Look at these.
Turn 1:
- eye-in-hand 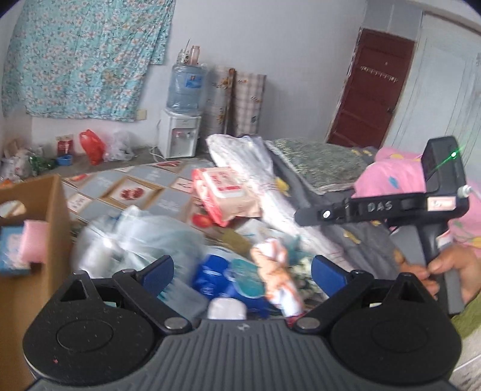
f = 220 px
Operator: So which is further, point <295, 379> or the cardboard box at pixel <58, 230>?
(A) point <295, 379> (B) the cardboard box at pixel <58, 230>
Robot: (B) the cardboard box at pixel <58, 230>
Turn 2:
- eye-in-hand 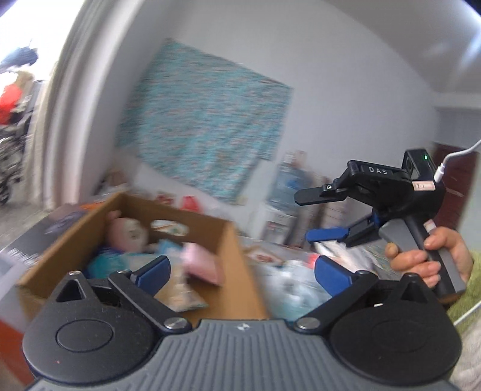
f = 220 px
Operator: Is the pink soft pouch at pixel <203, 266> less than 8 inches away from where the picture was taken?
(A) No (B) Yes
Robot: (A) No
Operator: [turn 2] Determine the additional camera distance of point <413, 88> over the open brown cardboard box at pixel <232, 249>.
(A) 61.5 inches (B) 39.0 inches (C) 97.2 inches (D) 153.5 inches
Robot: (A) 61.5 inches
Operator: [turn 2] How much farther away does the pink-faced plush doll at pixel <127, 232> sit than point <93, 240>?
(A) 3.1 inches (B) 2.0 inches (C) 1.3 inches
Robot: (A) 3.1 inches
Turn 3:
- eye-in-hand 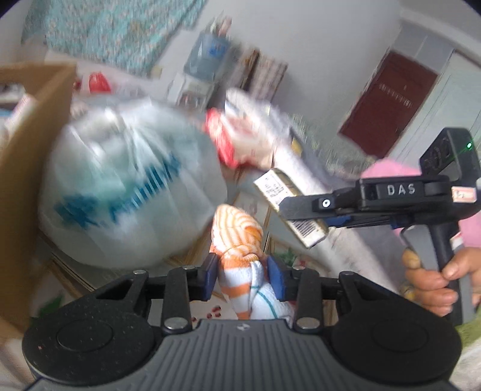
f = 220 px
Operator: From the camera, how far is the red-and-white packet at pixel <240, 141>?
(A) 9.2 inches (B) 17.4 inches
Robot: (B) 17.4 inches
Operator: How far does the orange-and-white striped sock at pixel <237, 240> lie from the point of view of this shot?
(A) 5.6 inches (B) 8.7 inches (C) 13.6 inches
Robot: (A) 5.6 inches
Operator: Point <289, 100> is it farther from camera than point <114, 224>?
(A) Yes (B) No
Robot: (A) Yes
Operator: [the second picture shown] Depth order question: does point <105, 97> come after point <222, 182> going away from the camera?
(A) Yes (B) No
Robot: (B) No
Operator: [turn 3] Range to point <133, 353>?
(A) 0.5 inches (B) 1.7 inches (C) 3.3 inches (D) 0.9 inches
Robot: (B) 1.7 inches
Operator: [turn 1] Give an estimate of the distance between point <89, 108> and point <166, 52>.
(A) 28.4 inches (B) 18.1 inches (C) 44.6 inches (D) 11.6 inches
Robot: (A) 28.4 inches
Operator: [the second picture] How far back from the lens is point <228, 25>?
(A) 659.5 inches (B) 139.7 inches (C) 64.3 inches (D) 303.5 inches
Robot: (C) 64.3 inches
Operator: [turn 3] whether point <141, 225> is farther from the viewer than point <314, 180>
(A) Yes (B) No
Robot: (B) No
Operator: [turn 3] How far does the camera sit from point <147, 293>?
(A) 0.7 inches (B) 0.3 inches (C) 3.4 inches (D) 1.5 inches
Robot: (C) 3.4 inches
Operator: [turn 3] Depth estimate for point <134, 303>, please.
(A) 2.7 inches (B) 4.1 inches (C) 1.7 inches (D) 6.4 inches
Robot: (A) 2.7 inches
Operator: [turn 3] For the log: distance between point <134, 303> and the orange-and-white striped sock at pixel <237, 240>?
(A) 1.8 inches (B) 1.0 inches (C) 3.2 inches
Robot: (C) 3.2 inches
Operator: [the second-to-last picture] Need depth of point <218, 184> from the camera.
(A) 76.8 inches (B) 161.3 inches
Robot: (A) 76.8 inches
